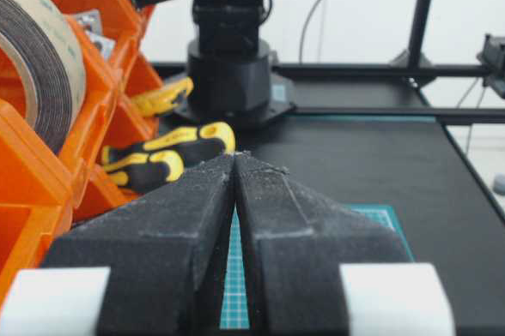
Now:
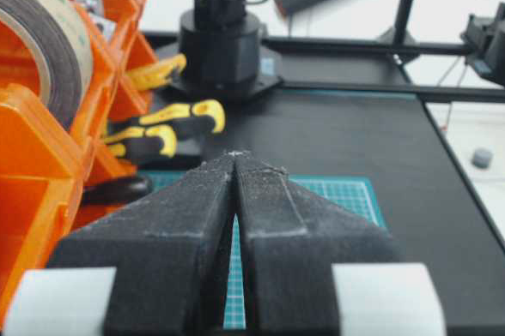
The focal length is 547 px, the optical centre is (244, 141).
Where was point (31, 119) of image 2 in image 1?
[9, 136]
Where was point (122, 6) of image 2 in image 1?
[121, 24]
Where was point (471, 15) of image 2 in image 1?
[488, 35]
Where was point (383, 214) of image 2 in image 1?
[407, 240]
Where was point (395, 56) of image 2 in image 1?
[411, 79]
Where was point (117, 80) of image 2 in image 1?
[115, 100]
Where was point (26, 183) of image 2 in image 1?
[5, 212]
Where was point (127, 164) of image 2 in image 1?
[129, 193]
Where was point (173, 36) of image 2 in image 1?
[180, 66]
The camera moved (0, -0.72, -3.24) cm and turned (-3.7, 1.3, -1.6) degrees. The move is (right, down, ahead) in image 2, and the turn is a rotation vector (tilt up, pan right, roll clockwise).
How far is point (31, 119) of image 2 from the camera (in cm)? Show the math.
Match in image 1: (9, 136)
Lens distortion: small
Without the rotation = (9, 136) rotated by (3.7, -1.3, 1.6) degrees = (-6, 94)
Disparity in x = -6 - 31 = -37 px
Pixels from centre = -6 - 244 = -250 px
Depth = (focal length × move right - pixels from centre × move ahead) / disparity = (547 × 0 - (-250) × (-3.24)) / (-37) = (0 - 810) / (-37) = -810 / (-37) = 21.9 cm
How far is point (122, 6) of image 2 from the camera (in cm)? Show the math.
Match in image 1: (121, 24)
Lens distortion: small
Without the rotation = (121, 24) rotated by (3.7, -1.3, 1.6) degrees = (110, -18)
Disparity in y = -18 - 6 = -24 px
Pixels from centre = -18 - 141 = -159 px
Depth = (focal length × move down - pixels from centre × move ahead) / disparity = (547 × (-0.72) - (-159) × (-3.24)) / (-24) = (-393.84 - 515.16) / (-24) = -909 / (-24) = 37.9 cm
